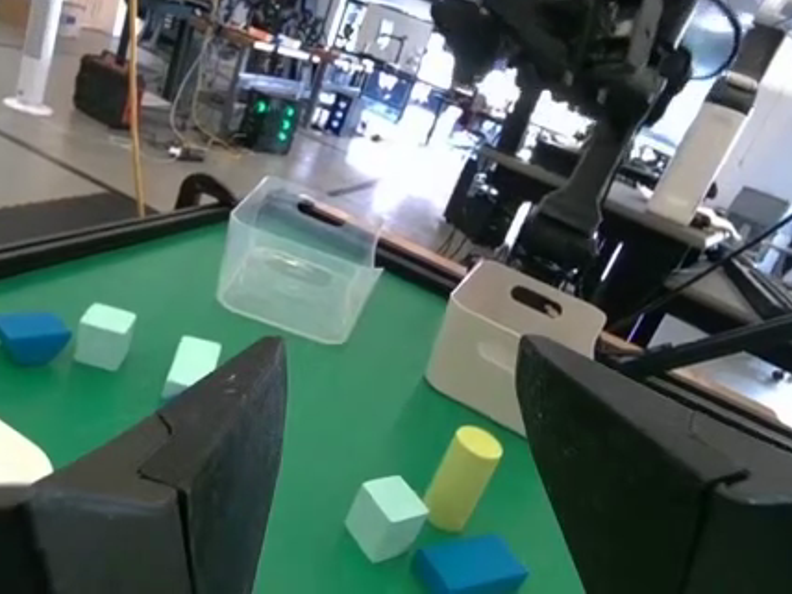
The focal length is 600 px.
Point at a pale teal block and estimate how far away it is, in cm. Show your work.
Pixel: (389, 511)
Edge pixels: (359, 543), (412, 490)
Span in pixels = √((412 − 359)² + (543 − 490)²) = 75 px
Real span ≈ 4.0 cm
Depth = focal length × real span / span in pixels = 600 × 4.0 / 75 = 32.0 cm
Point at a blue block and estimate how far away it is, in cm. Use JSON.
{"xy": [467, 565], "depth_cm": 33.2}
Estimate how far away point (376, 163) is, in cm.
483.6
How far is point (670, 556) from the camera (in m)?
0.063
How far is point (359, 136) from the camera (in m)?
4.862
